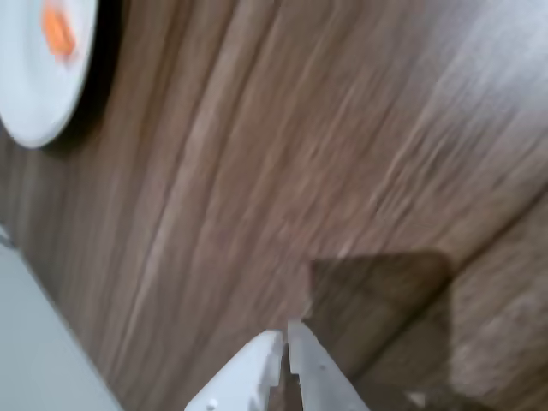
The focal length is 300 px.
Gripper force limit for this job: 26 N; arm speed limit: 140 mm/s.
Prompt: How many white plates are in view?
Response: One

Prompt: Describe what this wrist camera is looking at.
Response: The camera looks down at a brown wood-grain surface, with the tips of a pale gripper at the bottom edge. A white plate holding a small orange item is partly in view at the top left, and a pale object or surface shows at the lower left. The picture is blurry, and there is a dark shadow on the wood near the gripper.

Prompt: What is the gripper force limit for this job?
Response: 26 N

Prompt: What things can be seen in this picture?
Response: A wood-grain surface, a white plate with an orange item on it, a pale area at the lower left, and the gripper's fingertips.

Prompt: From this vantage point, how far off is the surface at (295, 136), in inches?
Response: 5.5 inches.

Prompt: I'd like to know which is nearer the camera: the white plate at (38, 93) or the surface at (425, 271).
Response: The surface at (425, 271).

